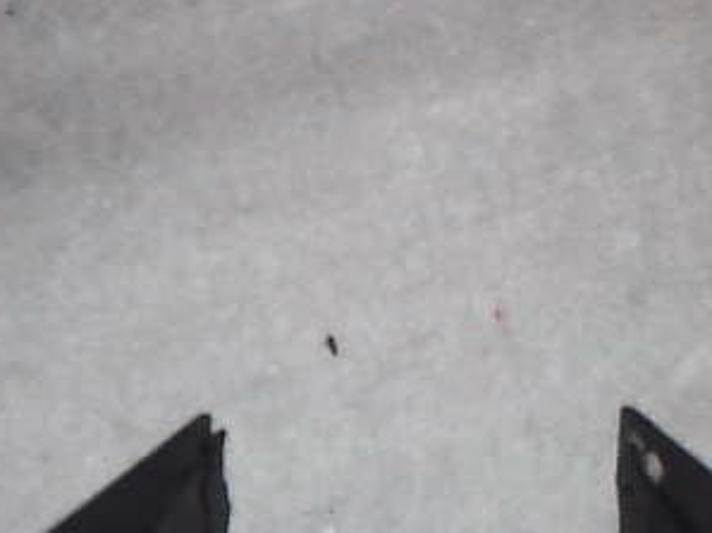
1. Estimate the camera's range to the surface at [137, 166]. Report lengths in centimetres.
Around 27.0 cm
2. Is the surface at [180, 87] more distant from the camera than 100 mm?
Yep
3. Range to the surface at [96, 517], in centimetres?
Around 10.3 cm
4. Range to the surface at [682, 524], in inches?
Around 4.0 in
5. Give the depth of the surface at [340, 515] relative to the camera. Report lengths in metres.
Around 0.280 m
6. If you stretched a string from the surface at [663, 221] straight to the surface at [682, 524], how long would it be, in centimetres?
Around 19.6 cm
